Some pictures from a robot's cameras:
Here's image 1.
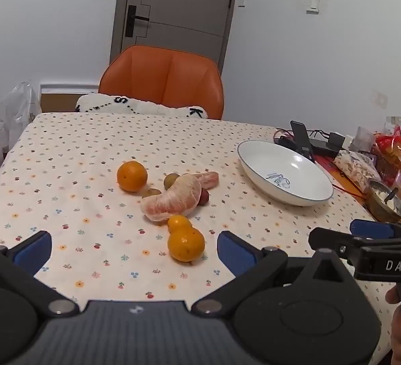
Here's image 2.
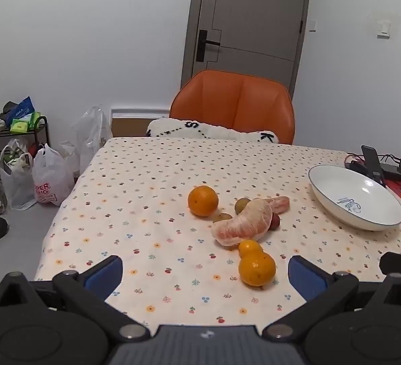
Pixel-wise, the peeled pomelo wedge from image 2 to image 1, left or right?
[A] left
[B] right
A
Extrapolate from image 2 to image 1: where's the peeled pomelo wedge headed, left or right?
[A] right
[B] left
B
